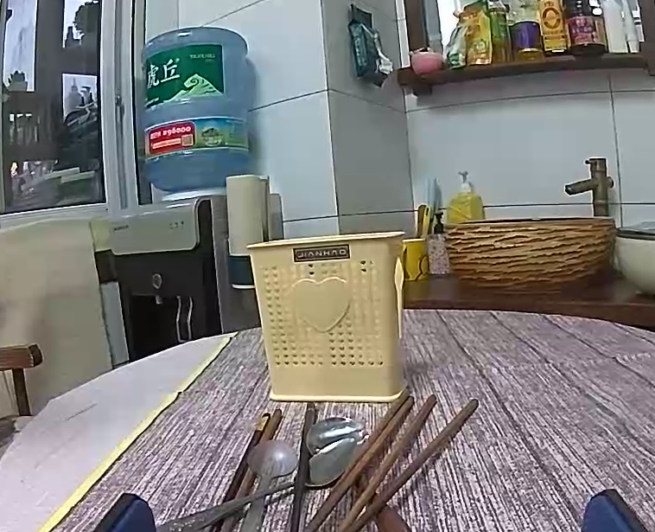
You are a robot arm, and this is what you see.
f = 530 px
Query: I'd like to know which is nearer the camera: the point at (x=260, y=504) or the point at (x=182, y=8).
Result: the point at (x=260, y=504)
Query: What depth would a depth sensor at the camera report for the point at (x=242, y=221)?
Result: 108.3 cm
Query: How much more remote from the camera is the point at (x=494, y=176) than the point at (x=19, y=307)?
Result: 35.6 cm
Query: From where the camera stands, is the point at (x=594, y=23) or the point at (x=467, y=46) closer?
Result: the point at (x=594, y=23)
Query: Straight-line distance, the point at (x=260, y=504) to the point at (x=182, y=8)?
Result: 150.4 cm
